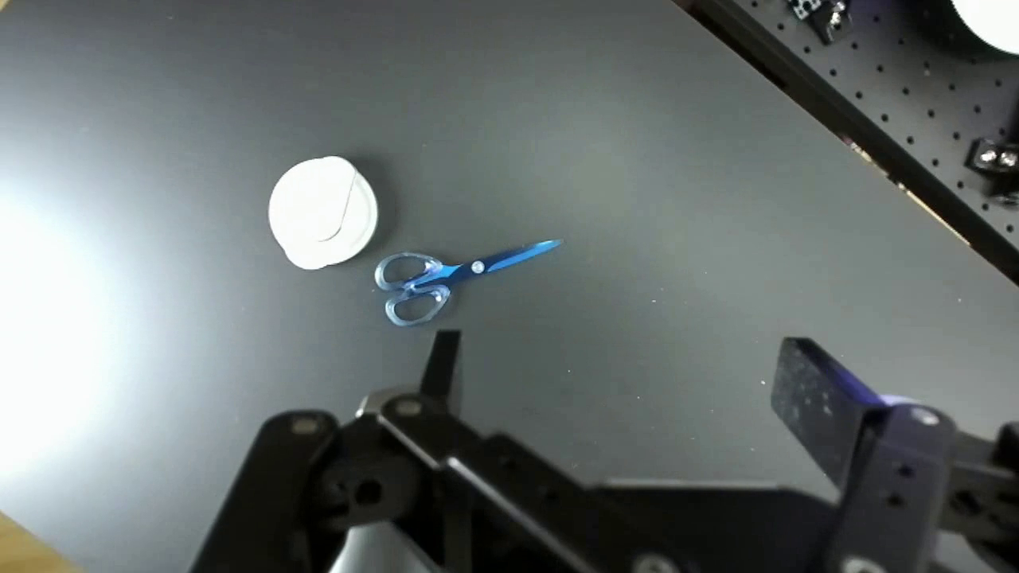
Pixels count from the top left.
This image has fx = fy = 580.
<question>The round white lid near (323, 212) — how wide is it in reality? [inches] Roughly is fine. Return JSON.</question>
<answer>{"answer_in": 4}</answer>
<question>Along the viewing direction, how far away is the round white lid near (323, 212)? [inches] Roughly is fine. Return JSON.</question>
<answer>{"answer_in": 19}</answer>
